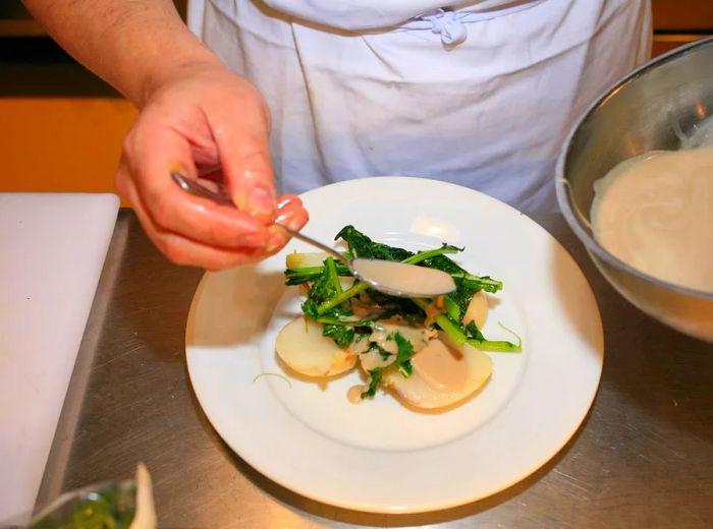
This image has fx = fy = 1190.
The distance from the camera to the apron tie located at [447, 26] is 898 millimetres.
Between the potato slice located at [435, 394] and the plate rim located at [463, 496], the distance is 81 millimetres.
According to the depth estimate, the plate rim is 741 millimetres from the camera.
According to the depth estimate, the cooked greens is 858 millimetres from the camera.
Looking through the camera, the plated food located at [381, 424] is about 795 millimetres away.
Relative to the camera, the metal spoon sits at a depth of 832 millimetres.
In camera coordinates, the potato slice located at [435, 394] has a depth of 795 millimetres.
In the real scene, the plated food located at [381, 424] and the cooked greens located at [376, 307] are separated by 99 millimetres, point to point.
